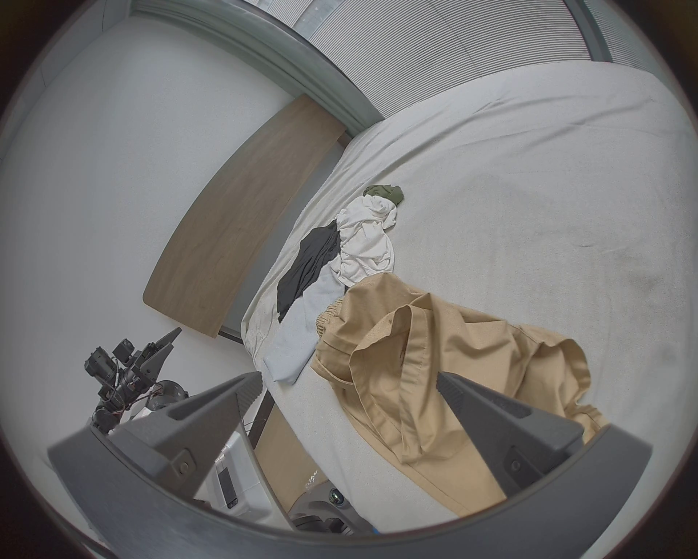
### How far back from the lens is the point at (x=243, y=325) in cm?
77.7

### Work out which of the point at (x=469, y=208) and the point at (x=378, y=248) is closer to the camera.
point at (x=469, y=208)

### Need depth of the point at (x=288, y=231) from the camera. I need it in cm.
97.8

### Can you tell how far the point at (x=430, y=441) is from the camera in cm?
14.3

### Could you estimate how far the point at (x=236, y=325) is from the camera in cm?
85.5

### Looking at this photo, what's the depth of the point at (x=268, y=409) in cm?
105.0

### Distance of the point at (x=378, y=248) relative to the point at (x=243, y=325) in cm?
72.0

